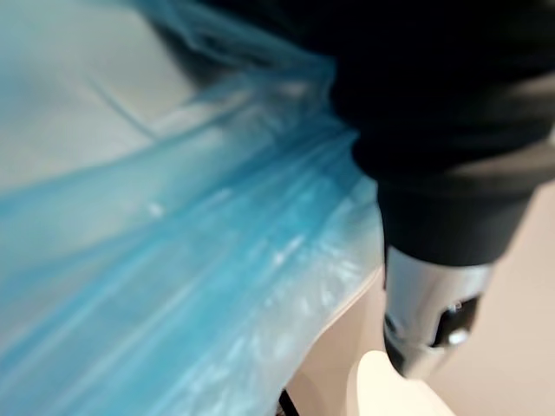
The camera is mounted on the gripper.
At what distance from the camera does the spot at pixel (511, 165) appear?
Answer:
13.0 centimeters
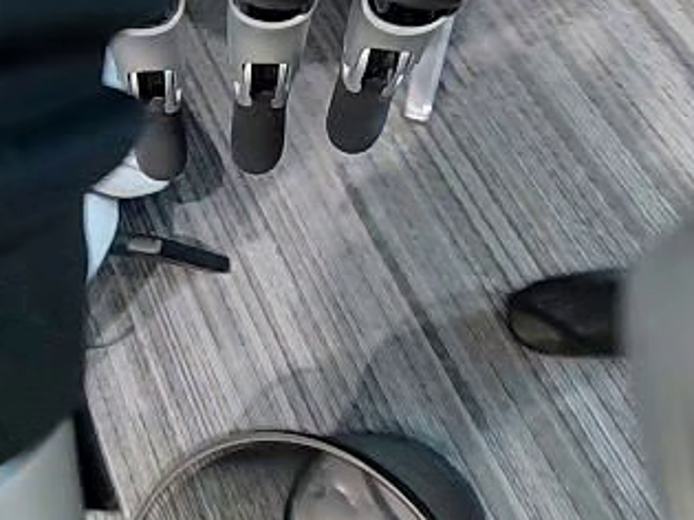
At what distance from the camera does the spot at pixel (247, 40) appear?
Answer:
12.7 centimeters
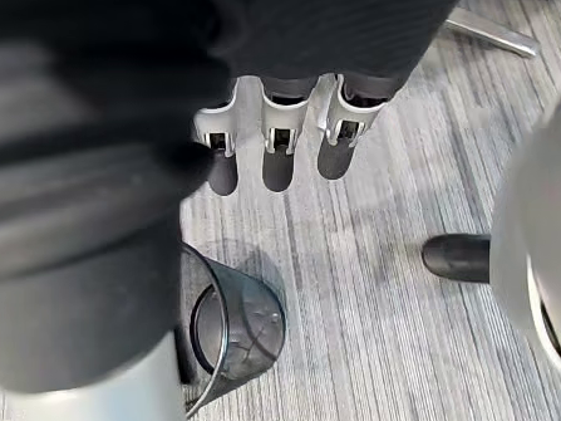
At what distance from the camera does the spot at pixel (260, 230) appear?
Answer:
67.9 centimeters
